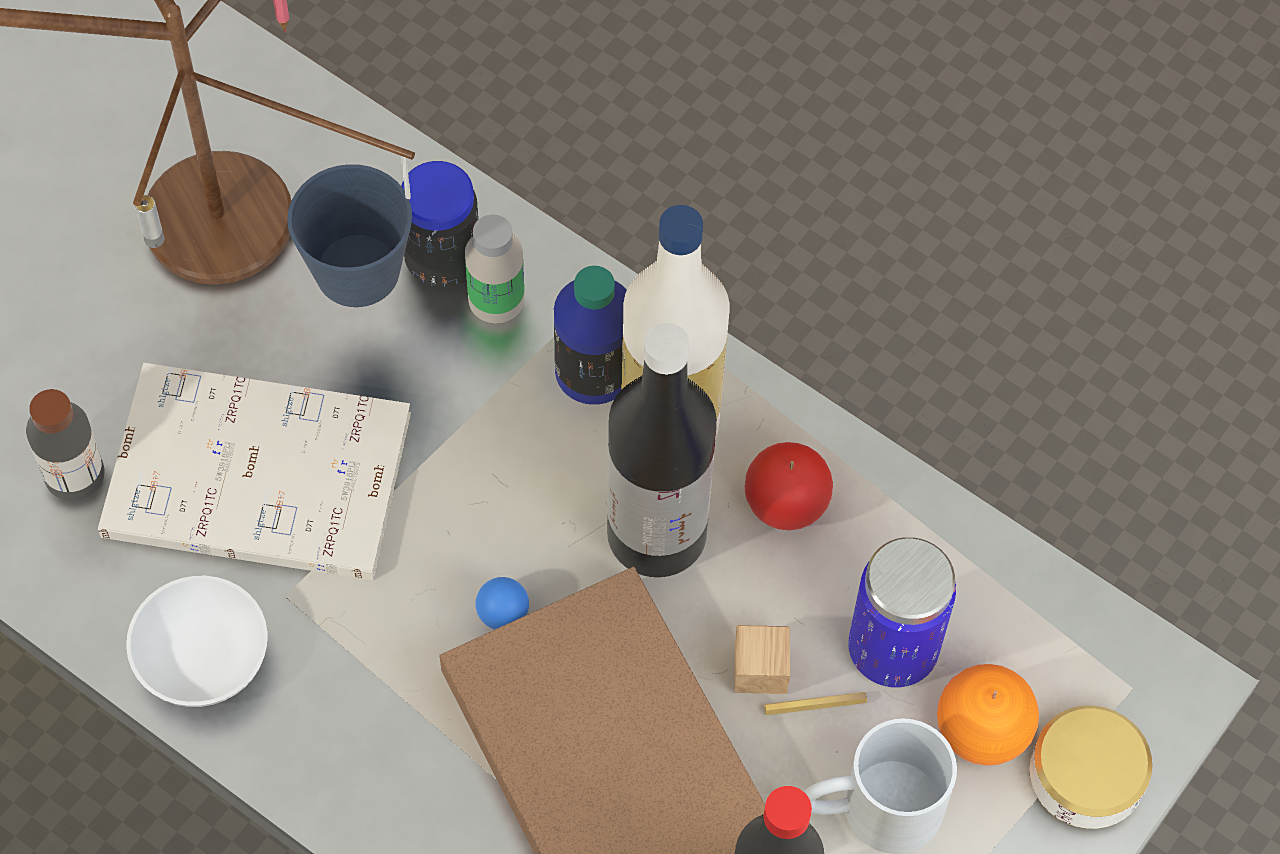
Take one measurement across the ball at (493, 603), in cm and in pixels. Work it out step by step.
Physical size: about 3.7 cm
Opposite edges: (477, 611), (524, 590)
Apparent size = sqrt((524 - 477)^2 + (611 - 590)^2) = 51 px
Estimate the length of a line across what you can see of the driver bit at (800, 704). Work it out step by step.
Physical size: about 7.6 cm
Opposite edges: (764, 709), (866, 697)
Apparent size = sqrt((866 - 764)^2 + (709 - 697)^2) = 103 px
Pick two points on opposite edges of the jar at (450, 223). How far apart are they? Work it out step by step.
Physical size: about 4.9 cm
Opposite edges: (412, 222), (473, 225)
Apparent size = sqrt((473 - 412)^2 + (225 - 222)^2) = 61 px
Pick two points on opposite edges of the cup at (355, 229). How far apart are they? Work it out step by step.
Physical size: about 10.2 cm
Opposite edges: (322, 171), (391, 290)
Apparent size = sqrt((391 - 322)^2 + (290 - 171)^2) = 138 px
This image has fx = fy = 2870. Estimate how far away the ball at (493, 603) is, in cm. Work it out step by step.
Distance from the camera = focal length * physical size / apparent size = 2870 * 3.7 / 51 = 208.2 cm
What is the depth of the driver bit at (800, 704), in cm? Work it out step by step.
Distance from the camera = focal length * physical size / apparent size = 2870 * 7.6 / 103 = 211.8 cm
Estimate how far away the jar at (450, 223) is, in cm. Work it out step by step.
Distance from the camera = focal length * physical size / apparent size = 2870 * 4.9 / 61 = 230.5 cm
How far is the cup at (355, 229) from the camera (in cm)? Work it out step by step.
Distance from the camera = focal length * physical size / apparent size = 2870 * 10.2 / 138 = 212.1 cm
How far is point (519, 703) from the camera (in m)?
2.077
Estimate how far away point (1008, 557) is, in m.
2.173
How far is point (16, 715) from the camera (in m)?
2.902
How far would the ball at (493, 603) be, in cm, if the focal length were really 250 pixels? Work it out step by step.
Distance from the camera = focal length * physical size / apparent size = 250 * 3.7 / 51 = 18.1 cm
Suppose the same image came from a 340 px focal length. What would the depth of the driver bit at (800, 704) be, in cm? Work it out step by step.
Distance from the camera = focal length * physical size / apparent size = 340 * 7.6 / 103 = 25.1 cm
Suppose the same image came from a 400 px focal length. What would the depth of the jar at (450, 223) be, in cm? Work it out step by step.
Distance from the camera = focal length * physical size / apparent size = 400 * 4.9 / 61 = 32.1 cm
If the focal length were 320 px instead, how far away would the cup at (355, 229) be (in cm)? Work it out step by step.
Distance from the camera = focal length * physical size / apparent size = 320 * 10.2 / 138 = 23.7 cm
